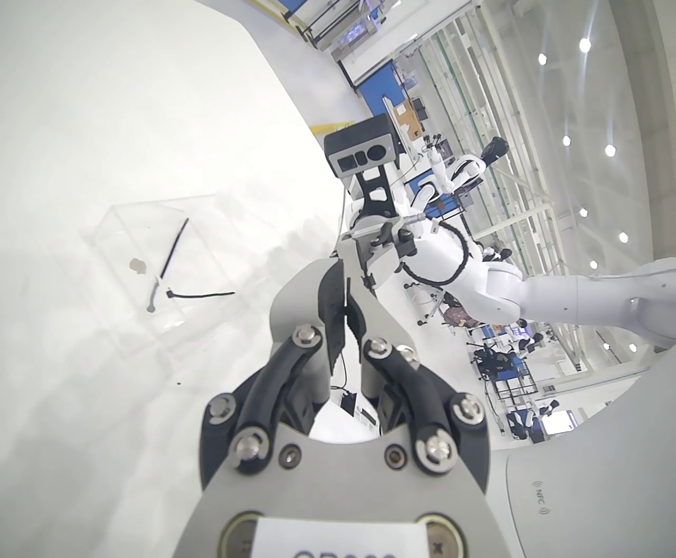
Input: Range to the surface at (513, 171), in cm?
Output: 528.5 cm
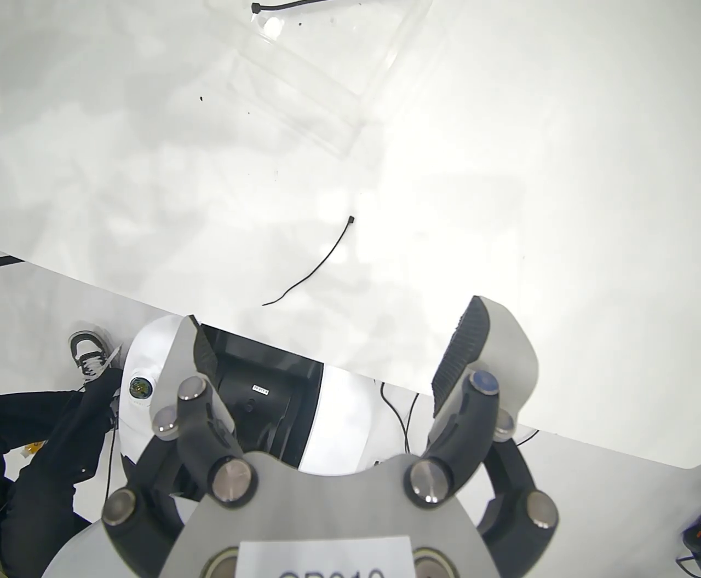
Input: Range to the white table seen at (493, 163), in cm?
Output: 18.0 cm
